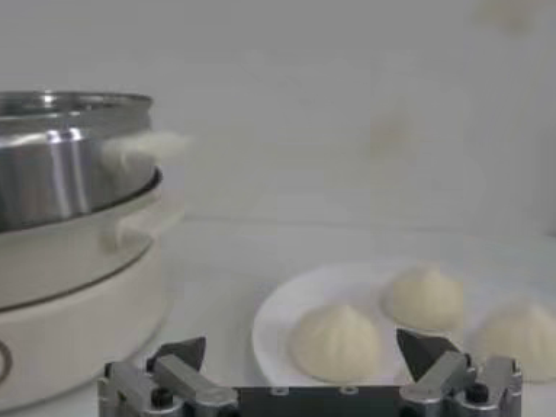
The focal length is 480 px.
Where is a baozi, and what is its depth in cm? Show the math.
Location: (338, 343)
Edges: (288, 345), (382, 345)
Apparent size = 382 − 288 = 94 px
Physical size ≈ 8.6 cm
Depth = focal length × physical size ÷ apparent size = 480 × 8.6 ÷ 94 = 43.9 cm
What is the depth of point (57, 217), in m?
0.33
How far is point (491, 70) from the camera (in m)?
0.67
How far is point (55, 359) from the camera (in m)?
0.36
